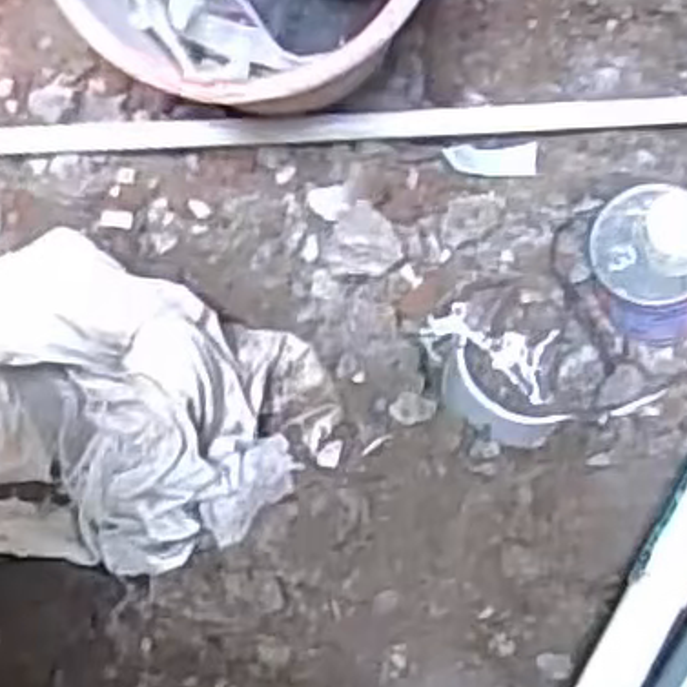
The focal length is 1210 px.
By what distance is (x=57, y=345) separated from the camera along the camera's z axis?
907 millimetres

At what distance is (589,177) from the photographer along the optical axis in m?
1.04

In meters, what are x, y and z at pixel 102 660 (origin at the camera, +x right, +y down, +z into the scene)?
(-0.185, 0.246, 0.953)

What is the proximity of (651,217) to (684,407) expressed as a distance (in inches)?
6.57

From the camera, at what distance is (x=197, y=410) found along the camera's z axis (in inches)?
35.57

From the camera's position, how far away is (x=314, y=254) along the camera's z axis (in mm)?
1065

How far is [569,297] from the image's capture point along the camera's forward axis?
39.12 inches

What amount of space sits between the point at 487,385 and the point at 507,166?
21.4cm

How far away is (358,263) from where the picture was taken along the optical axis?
103.1cm

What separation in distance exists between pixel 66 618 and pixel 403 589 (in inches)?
10.40

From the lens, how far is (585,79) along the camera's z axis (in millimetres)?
1068

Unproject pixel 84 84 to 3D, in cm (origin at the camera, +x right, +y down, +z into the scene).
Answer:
(-22.6, -22.8, 110.7)

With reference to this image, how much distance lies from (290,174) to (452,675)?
44.5cm

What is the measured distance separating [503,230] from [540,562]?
0.28m

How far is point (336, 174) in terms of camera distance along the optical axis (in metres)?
1.06

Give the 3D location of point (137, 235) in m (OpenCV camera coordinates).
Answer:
(-0.176, -0.092, 1.071)

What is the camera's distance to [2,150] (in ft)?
3.55
